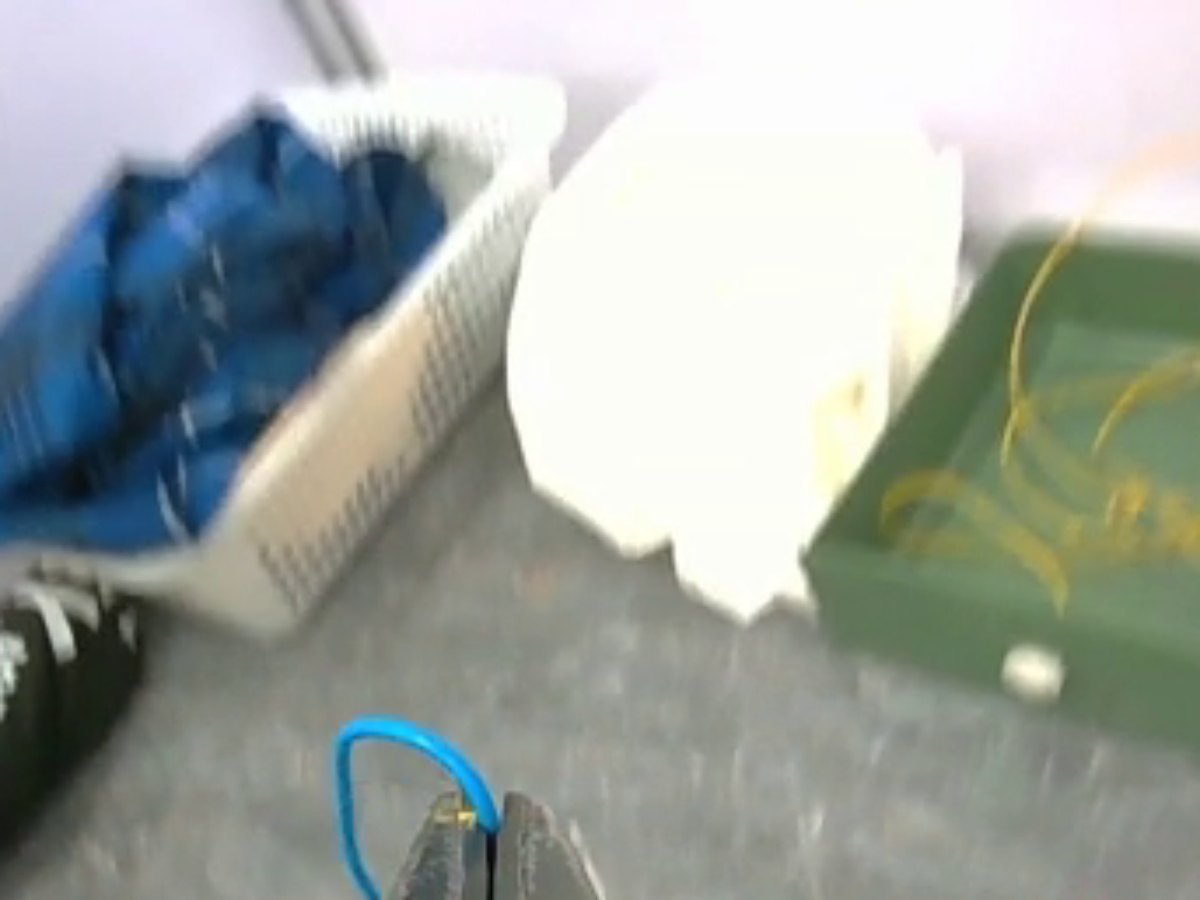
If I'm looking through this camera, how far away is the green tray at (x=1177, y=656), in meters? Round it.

0.44 meters.

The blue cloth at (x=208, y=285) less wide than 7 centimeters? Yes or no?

No.

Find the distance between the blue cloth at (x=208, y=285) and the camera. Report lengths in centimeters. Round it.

59 centimeters.

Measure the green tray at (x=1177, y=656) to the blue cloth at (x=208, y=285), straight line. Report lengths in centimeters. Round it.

41 centimeters.

